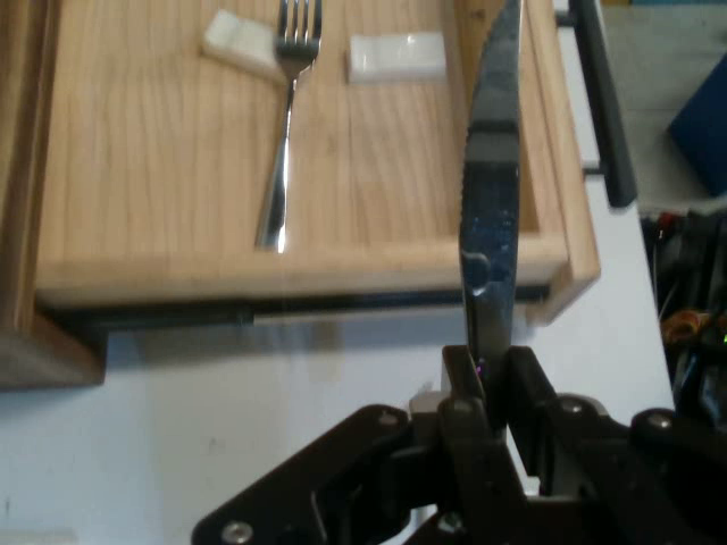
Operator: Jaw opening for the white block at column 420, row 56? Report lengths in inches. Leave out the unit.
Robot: 1.4
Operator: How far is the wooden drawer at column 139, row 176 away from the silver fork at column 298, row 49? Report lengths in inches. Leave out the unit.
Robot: 6.0
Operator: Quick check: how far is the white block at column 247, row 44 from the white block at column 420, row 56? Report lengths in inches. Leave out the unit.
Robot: 5.2
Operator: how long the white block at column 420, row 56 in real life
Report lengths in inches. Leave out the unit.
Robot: 2.9
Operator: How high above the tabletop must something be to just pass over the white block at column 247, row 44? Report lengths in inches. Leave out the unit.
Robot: 1.1
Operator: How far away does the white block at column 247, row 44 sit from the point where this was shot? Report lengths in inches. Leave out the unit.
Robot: 20.6
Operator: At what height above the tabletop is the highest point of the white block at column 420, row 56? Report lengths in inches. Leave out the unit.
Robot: 1.1
